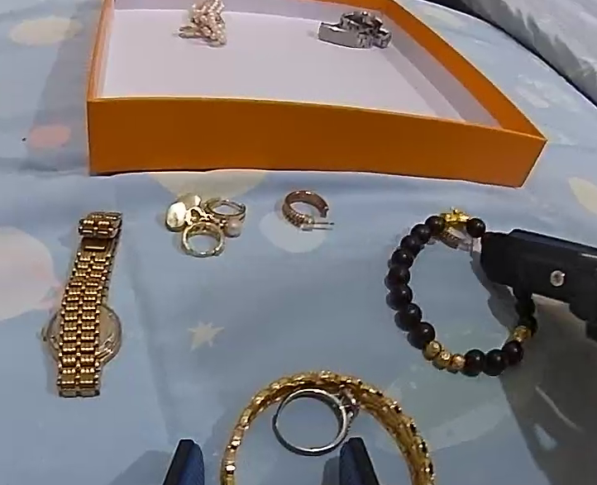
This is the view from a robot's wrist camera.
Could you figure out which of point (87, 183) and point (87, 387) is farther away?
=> point (87, 183)
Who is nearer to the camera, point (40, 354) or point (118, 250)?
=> point (40, 354)
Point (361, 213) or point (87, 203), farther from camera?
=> point (361, 213)
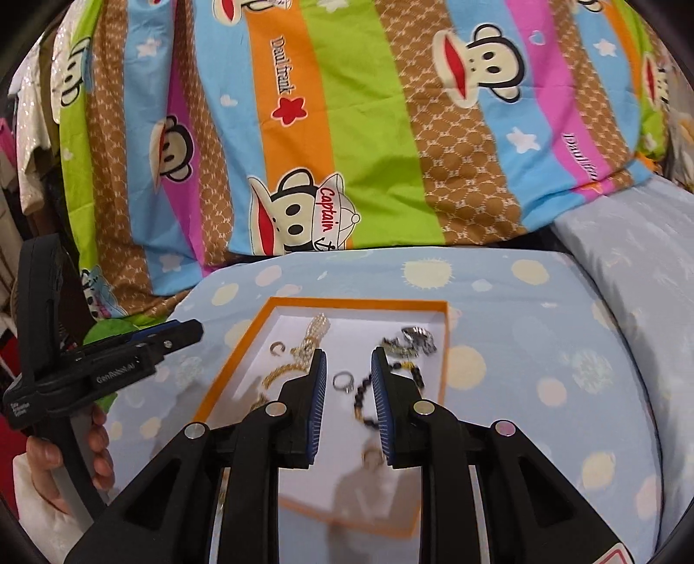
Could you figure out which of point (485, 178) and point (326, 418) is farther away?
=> point (485, 178)
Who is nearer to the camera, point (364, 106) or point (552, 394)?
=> point (552, 394)
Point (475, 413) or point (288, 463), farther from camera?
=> point (475, 413)
